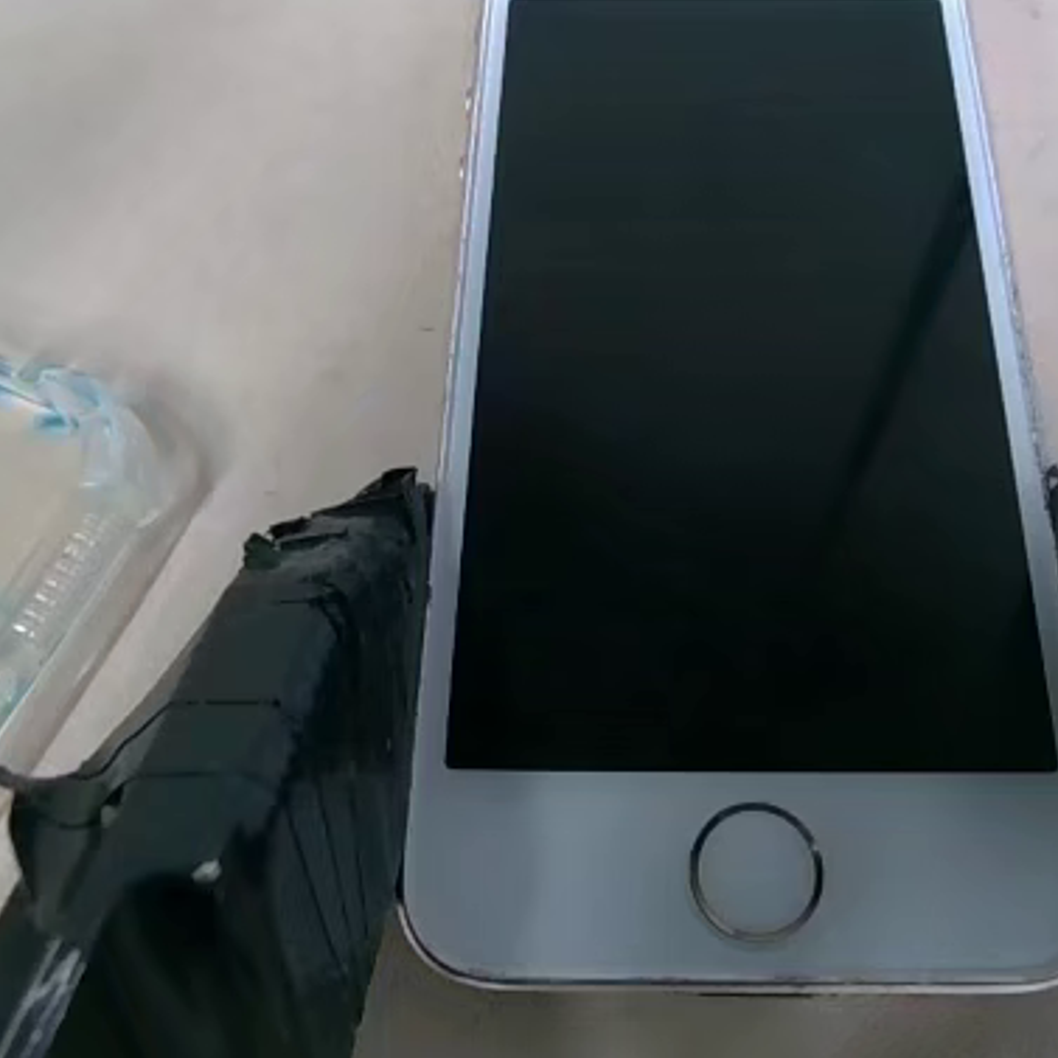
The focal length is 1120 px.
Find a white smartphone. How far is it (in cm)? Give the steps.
Pixel: (739, 394)
Edges: (442, 447), (1036, 447)
Apparent size = 1036 - 442 = 594 px
Physical size ~ 5.4 cm
Depth = focal length * physical size / apparent size = 1120 * 5.4 / 594 = 10.2 cm
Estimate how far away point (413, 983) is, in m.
0.083
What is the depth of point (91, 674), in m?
0.094
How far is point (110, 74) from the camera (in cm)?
12.4
